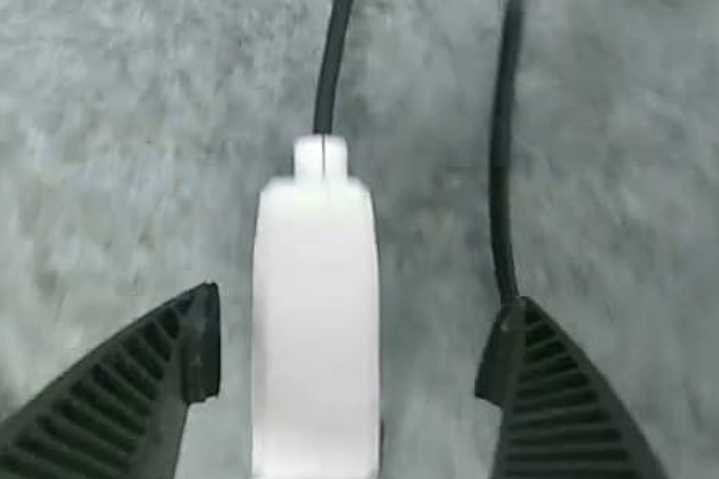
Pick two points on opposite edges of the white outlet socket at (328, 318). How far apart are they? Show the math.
True size ≈ 2.1 cm
Edge pixels: (253, 318), (379, 318)
Size in the image = 379 - 253 = 126 px
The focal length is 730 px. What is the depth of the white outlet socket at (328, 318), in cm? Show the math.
Depth = focal length × true size / size in the image = 730 × 2.1 / 126 = 12.2 cm
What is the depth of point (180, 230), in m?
0.153
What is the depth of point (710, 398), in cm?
15.7
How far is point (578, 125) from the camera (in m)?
0.153
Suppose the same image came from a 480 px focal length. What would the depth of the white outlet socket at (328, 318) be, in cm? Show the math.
Depth = focal length × true size / size in the image = 480 × 2.1 / 126 = 8.0 cm
